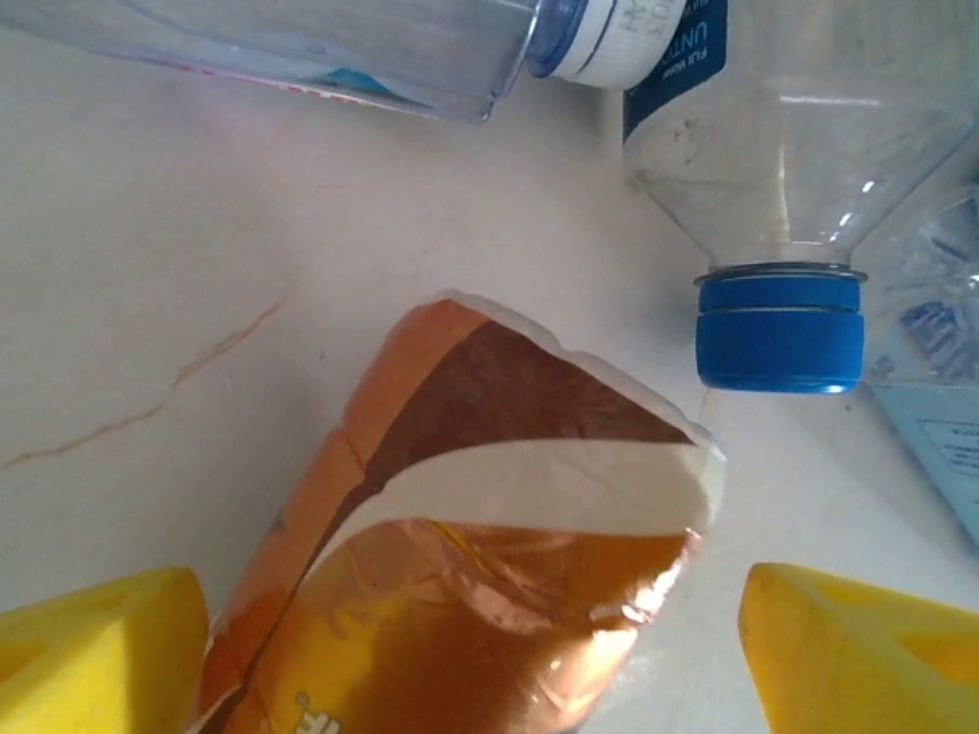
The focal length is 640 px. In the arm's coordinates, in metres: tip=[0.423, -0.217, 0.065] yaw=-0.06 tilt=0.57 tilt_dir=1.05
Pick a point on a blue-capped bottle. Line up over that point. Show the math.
Blue-capped bottle: pixel (801, 154)
Where the gripper would land: (471, 599)
Offset right in the picture ≈ 0.064 m
Offset up in the picture ≈ 0.073 m
Picture right, in the arm's axes = (cos(yaw), sin(yaw)) = (cos(-0.06), sin(-0.06)) = (0.998, -0.060)
Picture up, in the arm's axes = (-sin(yaw), cos(yaw)) = (0.060, 0.998)
Move = offset right * picture right + offset up * picture up = 0.064 * (0.998, -0.060) + 0.073 * (0.060, 0.998) = (0.068, 0.069) m
New position = tip + move = (0.423, -0.217) + (0.068, 0.069) = (0.491, -0.148) m
Length of the move = sqrt(0.068^2 + 0.069^2) = 0.097 m
Lined up already (within 0.02 m)? 0.097 >= 0.02, so no
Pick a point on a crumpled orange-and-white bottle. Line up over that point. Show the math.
Crumpled orange-and-white bottle: pixel (493, 527)
Where the gripper would land: (471, 599)
Offset right in the picture ≈ -0.002 m
Offset up in the picture ≈ 0.013 m
Picture right, in the arm's axes = (cos(yaw), sin(yaw)) = (cos(-0.06), sin(-0.06)) = (0.998, -0.060)
Picture up, in the arm's axes = (-sin(yaw), cos(yaw)) = (0.060, 0.998)
Move = offset right * picture right + offset up * picture up = -0.002 * (0.998, -0.060) + 0.013 * (0.060, 0.998) = (-0.001, 0.013) m
New position = tip + move = (0.423, -0.217) + (-0.001, 0.013) = (0.422, -0.204) m
Length of the move = sqrt((-0.001)^2 + 0.013^2) = 0.013 m
Lined up already (within 0.02 m)? 0.013 < 0.02, so yes
